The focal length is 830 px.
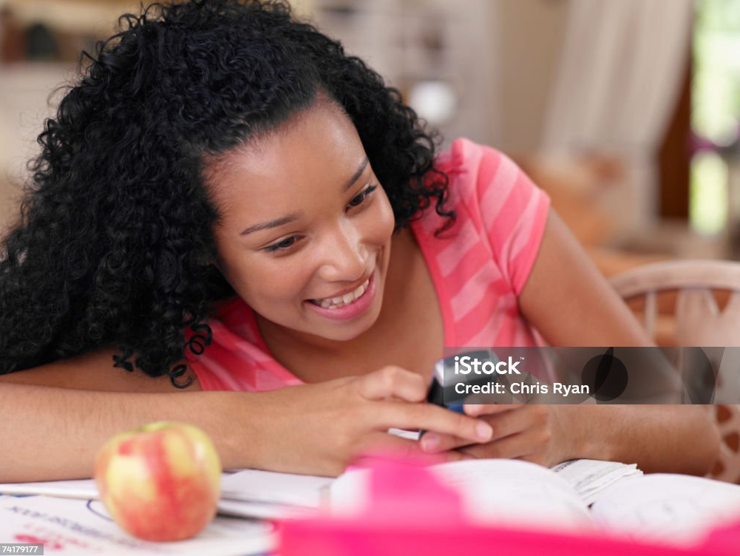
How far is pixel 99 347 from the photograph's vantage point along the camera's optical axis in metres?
1.02

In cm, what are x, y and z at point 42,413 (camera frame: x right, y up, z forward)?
(-34, -14, 86)

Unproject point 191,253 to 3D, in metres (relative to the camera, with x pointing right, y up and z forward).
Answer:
(-0.21, 0.03, 0.96)

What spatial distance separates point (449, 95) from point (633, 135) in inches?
46.1

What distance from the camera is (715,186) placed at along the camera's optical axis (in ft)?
17.4

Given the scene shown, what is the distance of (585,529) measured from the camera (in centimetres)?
45

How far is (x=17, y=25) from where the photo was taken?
3853 mm

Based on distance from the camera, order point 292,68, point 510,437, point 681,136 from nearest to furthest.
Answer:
1. point 510,437
2. point 292,68
3. point 681,136

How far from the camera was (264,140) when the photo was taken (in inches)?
34.3

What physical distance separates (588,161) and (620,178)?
0.26m

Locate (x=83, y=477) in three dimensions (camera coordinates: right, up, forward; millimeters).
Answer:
(-289, -201, 838)

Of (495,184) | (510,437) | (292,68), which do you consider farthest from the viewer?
(495,184)

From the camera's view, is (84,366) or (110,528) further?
(84,366)

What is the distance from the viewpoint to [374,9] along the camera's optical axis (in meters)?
5.04

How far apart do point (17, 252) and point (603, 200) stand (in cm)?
408

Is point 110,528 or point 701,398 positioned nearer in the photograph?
point 110,528

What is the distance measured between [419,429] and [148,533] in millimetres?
272

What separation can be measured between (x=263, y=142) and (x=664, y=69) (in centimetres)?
470

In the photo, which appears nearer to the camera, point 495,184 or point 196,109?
point 196,109

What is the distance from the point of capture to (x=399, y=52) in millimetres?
5184

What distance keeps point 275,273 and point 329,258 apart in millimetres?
68

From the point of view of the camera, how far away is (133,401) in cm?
87

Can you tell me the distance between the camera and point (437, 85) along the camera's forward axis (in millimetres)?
5293
